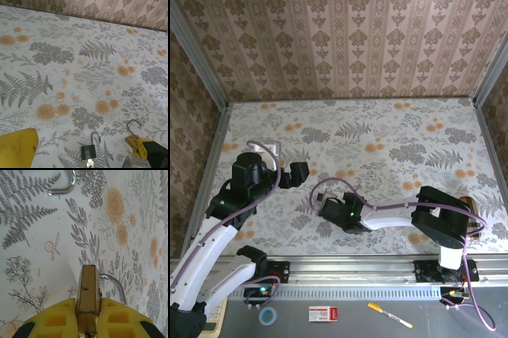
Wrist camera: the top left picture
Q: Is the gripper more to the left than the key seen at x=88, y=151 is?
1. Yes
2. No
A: 2
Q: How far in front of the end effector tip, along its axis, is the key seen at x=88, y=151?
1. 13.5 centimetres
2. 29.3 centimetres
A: 1
